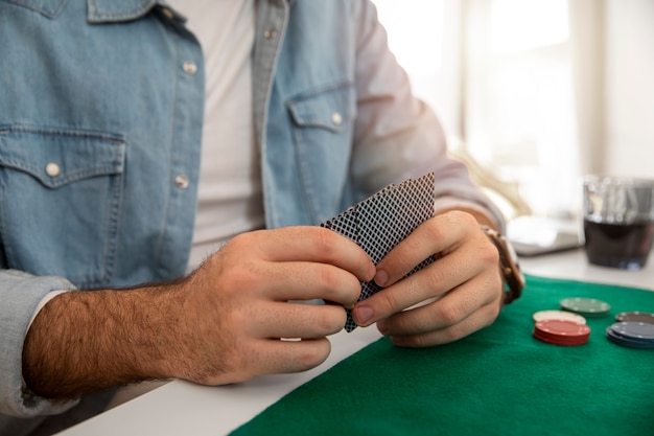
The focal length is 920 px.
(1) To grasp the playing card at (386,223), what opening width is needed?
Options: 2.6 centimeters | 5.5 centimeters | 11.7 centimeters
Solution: 5.5 centimeters
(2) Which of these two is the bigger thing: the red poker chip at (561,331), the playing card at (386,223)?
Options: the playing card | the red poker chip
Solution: the playing card
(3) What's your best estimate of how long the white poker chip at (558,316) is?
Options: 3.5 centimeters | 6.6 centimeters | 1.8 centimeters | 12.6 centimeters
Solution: 3.5 centimeters
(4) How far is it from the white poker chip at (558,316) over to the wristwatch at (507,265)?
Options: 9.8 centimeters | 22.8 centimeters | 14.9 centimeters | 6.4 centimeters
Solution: 6.4 centimeters
